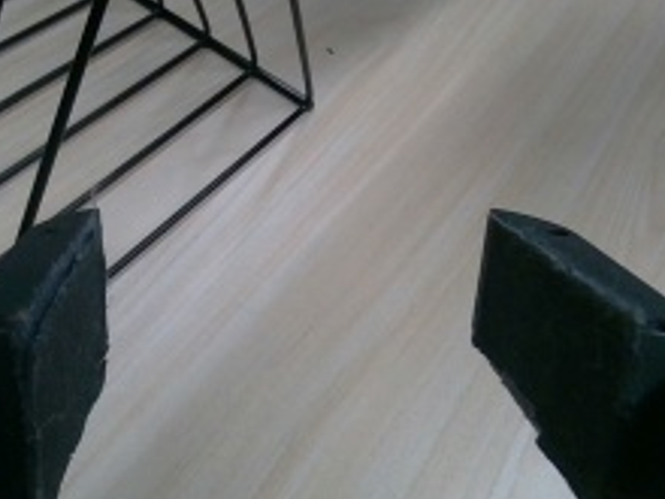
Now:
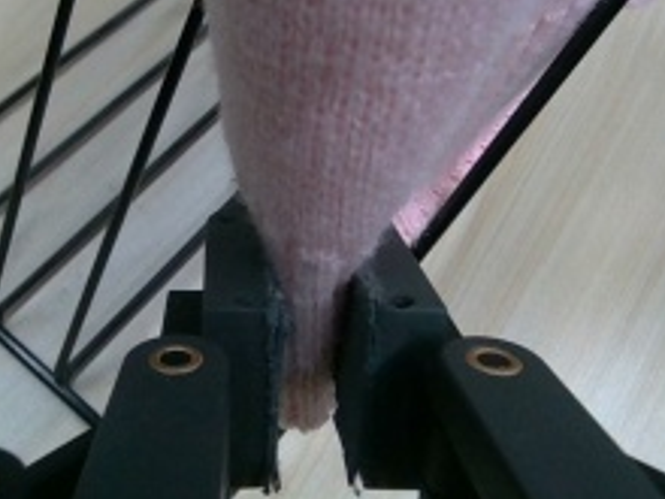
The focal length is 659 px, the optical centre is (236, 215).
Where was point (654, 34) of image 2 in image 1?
[472, 39]
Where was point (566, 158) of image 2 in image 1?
[375, 126]
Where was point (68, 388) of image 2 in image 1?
out of view
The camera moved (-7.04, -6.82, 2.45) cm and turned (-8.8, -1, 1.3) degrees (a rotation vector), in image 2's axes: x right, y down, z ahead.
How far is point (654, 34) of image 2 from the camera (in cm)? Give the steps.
Match in image 1: (472, 39)
Lens distortion: small
Corrected for the turn = (472, 39) rotated by (8.8, 1, -1.3) degrees = (493, -83)
Parallax in x = 493 − 654 = -161 px
Pixels from centre = 493 − 236 = 257 px
Depth = (focal length × move right − pixels from centre × move ahead) / parallax = (659 × (-7.04) − 257 × 2.45) / (-161) = (-4639.36 − 629.65) / (-161) = -5269.01 / (-161) = 32.7 cm
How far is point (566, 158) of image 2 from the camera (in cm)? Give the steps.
Match in image 1: (375, 126)
Lens distortion: small
Corrected for the turn = (375, 126) rotated by (8.8, 1, -1.3) degrees = (389, 16)
Parallax in x = 389 − 566 = -177 px
Pixels from centre = 389 − 236 = 153 px
Depth = (focal length × move right − pixels from centre × move ahead) / parallax = (659 × (-7.04) − 153 × 2.45) / (-177) = (-4639.36 − 374.85) / (-177) = -5014.21 / (-177) = 28.3 cm
